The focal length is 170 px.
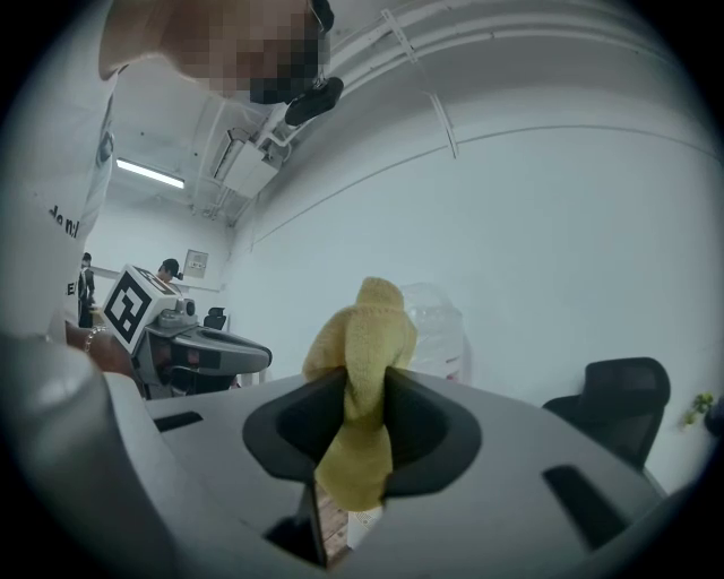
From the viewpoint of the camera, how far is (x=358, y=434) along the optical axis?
0.094 m

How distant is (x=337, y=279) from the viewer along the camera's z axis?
984 mm

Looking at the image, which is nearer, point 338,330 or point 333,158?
point 338,330

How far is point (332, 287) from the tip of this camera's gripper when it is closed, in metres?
0.918

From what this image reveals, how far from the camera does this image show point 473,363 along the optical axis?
516 mm

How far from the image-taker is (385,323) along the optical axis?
10.0cm

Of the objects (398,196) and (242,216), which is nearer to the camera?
(398,196)

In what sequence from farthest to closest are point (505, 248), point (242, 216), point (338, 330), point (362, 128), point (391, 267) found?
point (242, 216), point (362, 128), point (391, 267), point (505, 248), point (338, 330)

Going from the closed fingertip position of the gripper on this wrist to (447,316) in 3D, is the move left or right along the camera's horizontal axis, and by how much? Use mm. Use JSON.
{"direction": "right", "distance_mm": 219}

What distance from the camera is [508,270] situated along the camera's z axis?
0.495m

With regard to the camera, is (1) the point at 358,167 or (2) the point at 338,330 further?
(1) the point at 358,167

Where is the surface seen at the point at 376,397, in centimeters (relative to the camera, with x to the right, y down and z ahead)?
(0.6, 6.9, 9.6)

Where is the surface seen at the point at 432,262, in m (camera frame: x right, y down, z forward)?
(0.273, -0.099, 0.672)

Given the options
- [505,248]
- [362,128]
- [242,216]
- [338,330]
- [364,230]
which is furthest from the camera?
[242,216]

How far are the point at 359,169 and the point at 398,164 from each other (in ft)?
1.009

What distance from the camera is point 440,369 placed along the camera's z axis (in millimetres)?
392

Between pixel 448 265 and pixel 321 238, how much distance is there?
0.841 m

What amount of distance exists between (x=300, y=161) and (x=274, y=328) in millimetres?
1779

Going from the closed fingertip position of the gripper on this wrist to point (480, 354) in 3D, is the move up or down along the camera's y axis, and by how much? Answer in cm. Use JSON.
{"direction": "down", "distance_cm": 18.1}

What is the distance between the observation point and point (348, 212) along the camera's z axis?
1.012 metres

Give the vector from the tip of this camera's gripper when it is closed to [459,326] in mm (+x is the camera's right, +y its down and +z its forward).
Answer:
(274, 58, 340)

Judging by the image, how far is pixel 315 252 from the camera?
3.790 ft

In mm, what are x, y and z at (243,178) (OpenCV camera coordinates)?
(-1474, -1318, 1608)

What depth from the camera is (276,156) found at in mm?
1494

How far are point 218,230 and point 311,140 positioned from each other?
286.1 centimetres

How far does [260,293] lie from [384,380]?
1937 mm

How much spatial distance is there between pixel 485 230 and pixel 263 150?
206.1 cm
